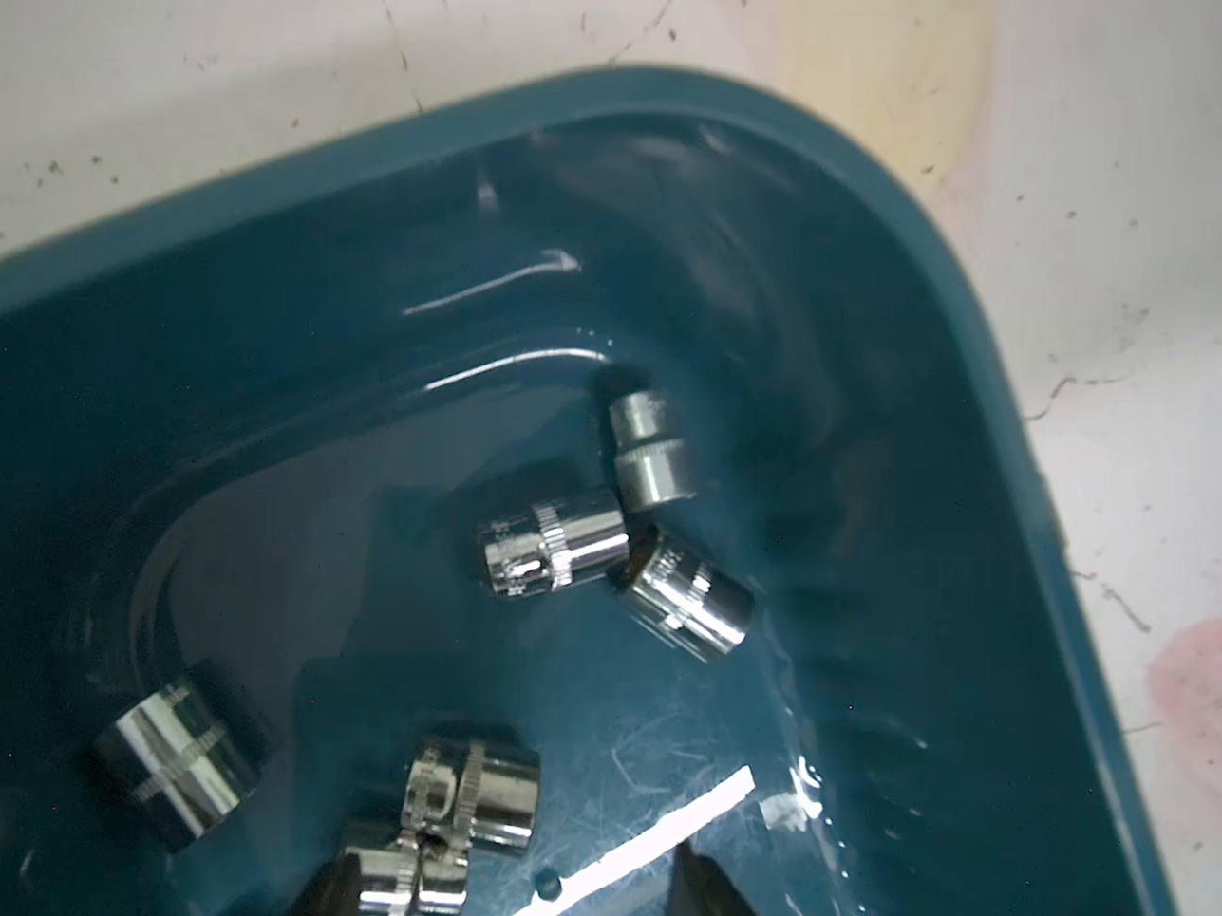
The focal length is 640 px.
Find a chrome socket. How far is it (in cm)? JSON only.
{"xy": [678, 592], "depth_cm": 13.3}
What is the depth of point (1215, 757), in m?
0.177
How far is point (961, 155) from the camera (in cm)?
16.1
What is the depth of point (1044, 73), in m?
0.165
